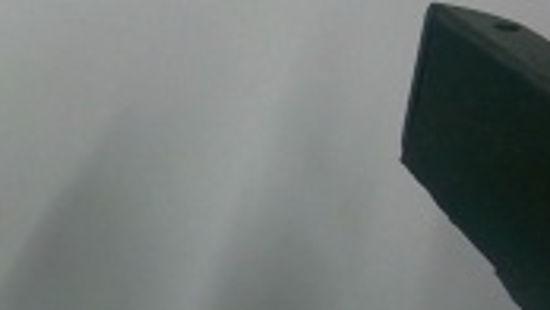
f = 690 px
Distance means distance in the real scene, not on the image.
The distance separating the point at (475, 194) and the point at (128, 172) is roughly 6.2 cm.
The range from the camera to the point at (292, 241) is 12.9 cm.
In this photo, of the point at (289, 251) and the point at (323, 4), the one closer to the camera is the point at (289, 251).
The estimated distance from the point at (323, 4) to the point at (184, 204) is 5.7 cm.
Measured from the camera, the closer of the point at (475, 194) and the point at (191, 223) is the point at (475, 194).
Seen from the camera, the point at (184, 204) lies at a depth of 12.8 cm.
